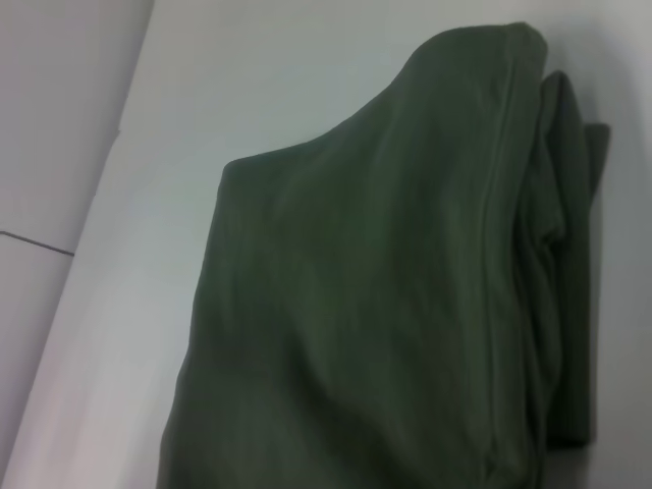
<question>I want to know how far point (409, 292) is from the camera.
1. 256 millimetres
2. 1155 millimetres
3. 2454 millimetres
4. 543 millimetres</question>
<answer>1</answer>
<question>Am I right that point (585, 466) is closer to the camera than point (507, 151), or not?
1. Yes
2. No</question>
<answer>1</answer>
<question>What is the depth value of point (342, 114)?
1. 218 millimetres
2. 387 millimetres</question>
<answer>2</answer>
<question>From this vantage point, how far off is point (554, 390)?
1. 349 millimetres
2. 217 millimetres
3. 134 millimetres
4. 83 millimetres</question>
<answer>2</answer>
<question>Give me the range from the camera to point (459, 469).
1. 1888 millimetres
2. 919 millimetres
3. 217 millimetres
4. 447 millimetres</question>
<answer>3</answer>
